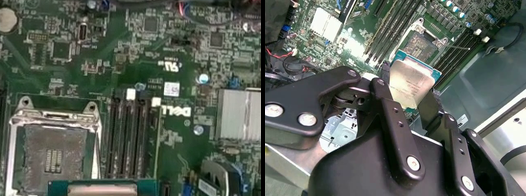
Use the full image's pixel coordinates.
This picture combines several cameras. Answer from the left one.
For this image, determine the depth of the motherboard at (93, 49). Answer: Around 32.0 cm
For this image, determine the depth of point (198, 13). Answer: Around 33.4 cm
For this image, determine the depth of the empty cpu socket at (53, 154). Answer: Around 31.5 cm
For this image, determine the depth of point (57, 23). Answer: Around 31.5 cm
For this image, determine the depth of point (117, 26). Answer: Around 32.3 cm
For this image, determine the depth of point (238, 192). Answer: Around 27.3 cm
